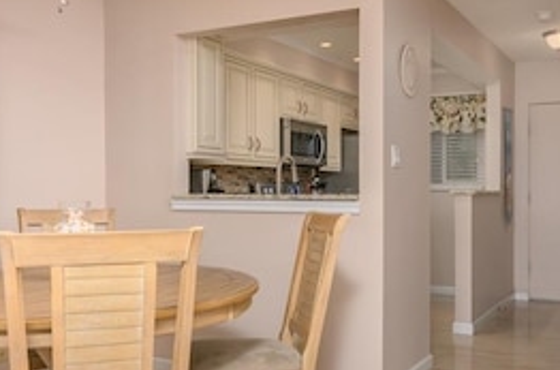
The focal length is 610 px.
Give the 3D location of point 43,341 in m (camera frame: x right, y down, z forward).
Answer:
(-0.61, 0.40, 1.60)

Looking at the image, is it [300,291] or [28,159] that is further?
[28,159]

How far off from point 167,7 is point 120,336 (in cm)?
272

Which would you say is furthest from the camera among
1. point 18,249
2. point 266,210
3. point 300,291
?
point 266,210

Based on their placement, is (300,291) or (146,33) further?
(146,33)

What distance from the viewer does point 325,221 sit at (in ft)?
8.07

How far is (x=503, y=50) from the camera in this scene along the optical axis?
5685 millimetres

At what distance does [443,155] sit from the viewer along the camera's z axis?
22.3 feet

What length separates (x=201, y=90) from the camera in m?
3.99

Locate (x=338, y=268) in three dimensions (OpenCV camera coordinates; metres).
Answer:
(0.32, 0.45, 3.30)

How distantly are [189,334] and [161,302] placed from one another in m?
0.18

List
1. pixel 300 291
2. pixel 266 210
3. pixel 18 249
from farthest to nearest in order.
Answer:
pixel 266 210 → pixel 300 291 → pixel 18 249

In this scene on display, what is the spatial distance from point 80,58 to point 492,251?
3722 millimetres

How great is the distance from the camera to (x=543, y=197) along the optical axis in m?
6.16

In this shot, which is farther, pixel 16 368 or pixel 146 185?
pixel 146 185

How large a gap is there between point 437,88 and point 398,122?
3641 millimetres

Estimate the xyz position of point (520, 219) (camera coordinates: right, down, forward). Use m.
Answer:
(2.50, 0.36, 6.26)

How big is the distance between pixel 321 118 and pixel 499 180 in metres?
1.82

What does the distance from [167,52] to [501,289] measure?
379 cm

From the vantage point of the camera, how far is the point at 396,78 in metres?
3.31

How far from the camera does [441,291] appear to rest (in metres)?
6.49

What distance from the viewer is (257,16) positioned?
354 centimetres

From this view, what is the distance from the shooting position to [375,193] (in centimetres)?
317
